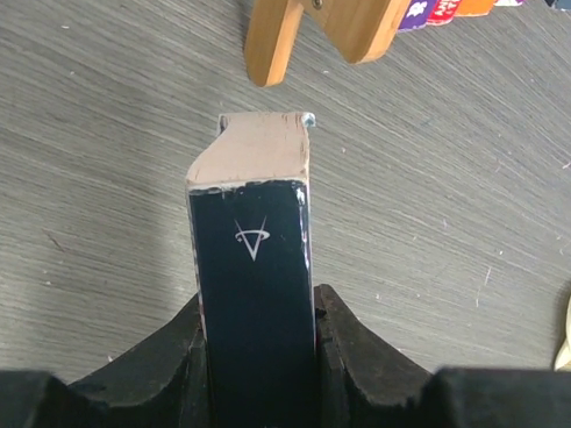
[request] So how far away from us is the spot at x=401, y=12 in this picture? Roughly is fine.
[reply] That's 20 centimetres.
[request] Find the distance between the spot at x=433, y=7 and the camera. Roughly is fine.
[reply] Somewhere near 22 centimetres.
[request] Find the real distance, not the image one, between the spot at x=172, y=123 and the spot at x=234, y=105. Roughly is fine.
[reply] 4 centimetres or so.
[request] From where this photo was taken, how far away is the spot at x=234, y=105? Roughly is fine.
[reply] About 31 centimetres.
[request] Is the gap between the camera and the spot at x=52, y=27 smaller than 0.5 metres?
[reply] Yes
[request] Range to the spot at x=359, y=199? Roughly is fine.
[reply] That's 37 centimetres.
